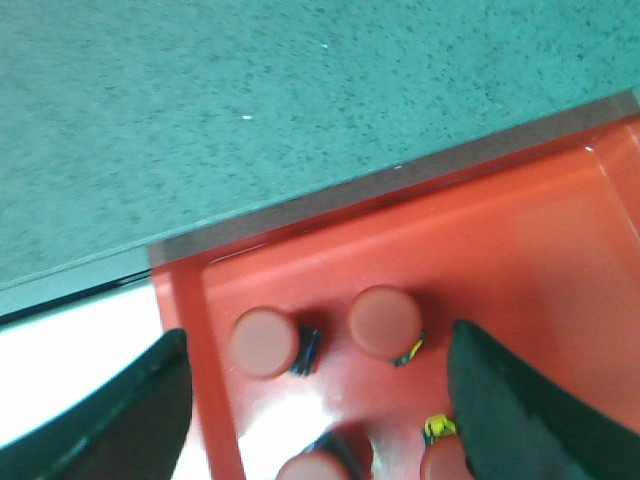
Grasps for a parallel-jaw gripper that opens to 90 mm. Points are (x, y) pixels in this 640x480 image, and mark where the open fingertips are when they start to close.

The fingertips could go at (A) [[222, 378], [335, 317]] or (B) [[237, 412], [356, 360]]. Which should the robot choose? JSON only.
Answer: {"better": "A", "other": "slips"}

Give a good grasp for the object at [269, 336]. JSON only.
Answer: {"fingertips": [[268, 399], [282, 293]]}

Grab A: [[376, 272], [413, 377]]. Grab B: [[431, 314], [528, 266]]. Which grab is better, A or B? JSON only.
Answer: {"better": "A", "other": "finger_hits_object"}

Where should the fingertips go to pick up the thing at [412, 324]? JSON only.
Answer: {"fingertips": [[337, 343], [436, 306]]}

